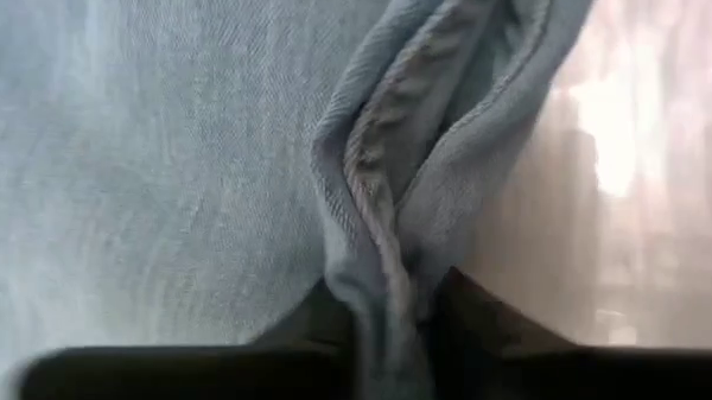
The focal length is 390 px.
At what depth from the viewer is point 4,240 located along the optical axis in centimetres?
13.3

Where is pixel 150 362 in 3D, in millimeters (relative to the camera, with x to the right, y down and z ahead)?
(-19, 15, 35)

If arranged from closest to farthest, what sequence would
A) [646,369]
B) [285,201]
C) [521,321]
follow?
1. [646,369]
2. [521,321]
3. [285,201]

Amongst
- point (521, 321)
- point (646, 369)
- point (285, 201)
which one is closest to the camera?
point (646, 369)

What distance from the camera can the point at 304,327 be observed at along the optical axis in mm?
64

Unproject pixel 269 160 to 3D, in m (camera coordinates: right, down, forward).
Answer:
(-0.025, -0.011, 0.111)

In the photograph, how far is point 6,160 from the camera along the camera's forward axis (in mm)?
131

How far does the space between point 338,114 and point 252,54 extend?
0.111 ft

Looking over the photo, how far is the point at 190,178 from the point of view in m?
0.12

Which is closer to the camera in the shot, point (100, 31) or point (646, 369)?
point (646, 369)

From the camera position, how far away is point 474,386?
63 mm

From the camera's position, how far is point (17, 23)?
0.412 feet

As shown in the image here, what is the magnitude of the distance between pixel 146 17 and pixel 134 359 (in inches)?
4.45

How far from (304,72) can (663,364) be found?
0.317 feet

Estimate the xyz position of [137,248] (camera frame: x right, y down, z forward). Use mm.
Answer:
(-70, 16, 122)

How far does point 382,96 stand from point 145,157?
0.259ft

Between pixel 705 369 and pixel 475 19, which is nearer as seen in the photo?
pixel 705 369

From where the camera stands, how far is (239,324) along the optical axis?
0.386 feet

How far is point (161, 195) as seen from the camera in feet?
0.40

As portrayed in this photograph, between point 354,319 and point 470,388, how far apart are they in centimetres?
2.3

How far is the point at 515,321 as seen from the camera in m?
0.07

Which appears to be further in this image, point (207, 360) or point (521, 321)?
point (521, 321)

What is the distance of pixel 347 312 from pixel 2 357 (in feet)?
0.48
